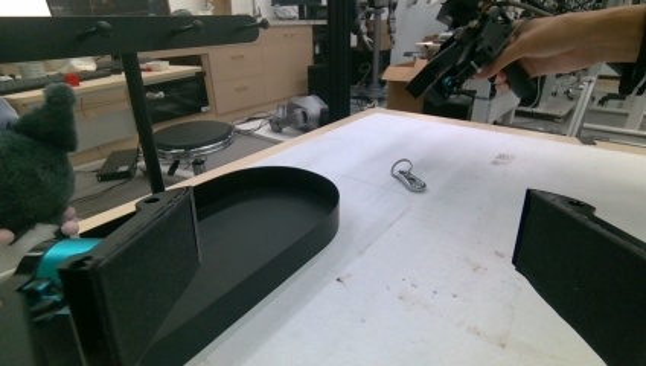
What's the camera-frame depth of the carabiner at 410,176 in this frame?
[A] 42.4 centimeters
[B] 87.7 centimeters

A

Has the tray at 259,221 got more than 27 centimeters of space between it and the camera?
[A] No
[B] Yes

B

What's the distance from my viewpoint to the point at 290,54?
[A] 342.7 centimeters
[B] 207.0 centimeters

A

